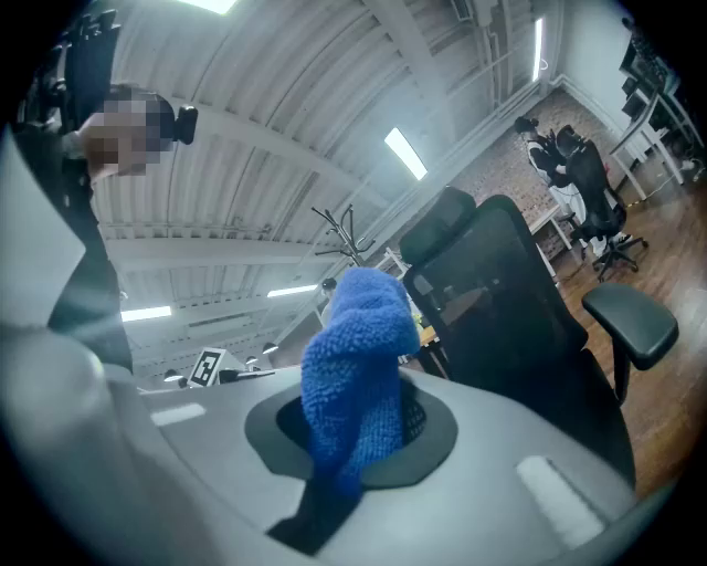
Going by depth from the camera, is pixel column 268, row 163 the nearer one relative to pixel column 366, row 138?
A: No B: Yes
B
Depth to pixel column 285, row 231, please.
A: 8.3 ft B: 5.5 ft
A
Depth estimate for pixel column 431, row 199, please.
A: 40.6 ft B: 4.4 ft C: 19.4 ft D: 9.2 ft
D
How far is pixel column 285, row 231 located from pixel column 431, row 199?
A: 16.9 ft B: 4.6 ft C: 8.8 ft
C
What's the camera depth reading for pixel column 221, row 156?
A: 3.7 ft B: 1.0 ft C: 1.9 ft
A
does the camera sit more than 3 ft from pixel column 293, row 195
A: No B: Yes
B
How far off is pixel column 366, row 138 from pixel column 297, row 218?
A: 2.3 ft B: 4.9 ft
B
